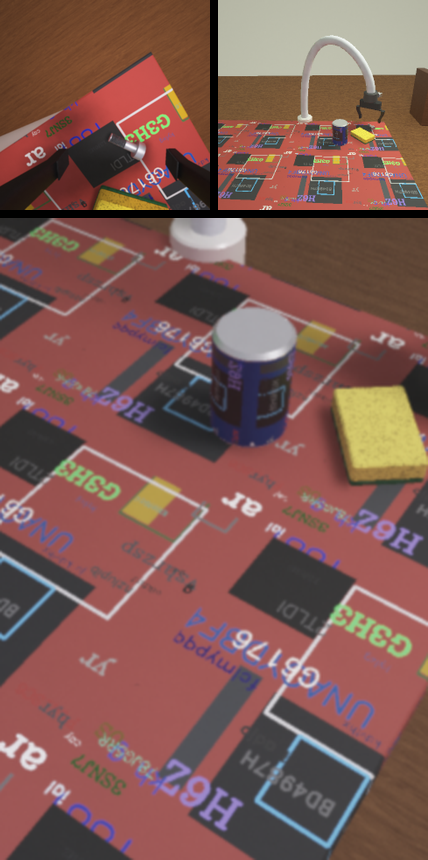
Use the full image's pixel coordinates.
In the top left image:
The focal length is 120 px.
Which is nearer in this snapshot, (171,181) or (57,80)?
(171,181)

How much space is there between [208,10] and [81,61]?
2.995 ft

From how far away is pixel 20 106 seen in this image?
36.38 inches

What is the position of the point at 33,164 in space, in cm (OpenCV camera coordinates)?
(-10.3, 8.7, 18.2)

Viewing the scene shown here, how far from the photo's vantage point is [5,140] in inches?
15.72

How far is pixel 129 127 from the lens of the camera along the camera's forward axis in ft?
0.537

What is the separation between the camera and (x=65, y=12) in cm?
80.8

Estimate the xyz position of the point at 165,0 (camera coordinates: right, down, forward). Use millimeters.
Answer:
(393, -683, 748)

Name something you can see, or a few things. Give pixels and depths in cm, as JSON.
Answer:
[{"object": "bolt", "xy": [129, 146], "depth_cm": 15.0}]

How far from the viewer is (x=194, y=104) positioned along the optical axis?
82.5 centimetres

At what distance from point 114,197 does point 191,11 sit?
1098mm

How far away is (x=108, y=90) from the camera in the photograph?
0.159 metres

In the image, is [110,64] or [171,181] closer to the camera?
[171,181]

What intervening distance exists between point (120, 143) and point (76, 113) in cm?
7.2

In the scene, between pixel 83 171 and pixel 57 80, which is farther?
pixel 57 80

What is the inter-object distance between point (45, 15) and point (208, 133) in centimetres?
143.1

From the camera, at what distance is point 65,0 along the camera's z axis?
0.797 meters

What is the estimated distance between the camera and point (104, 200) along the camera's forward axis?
0.506 feet
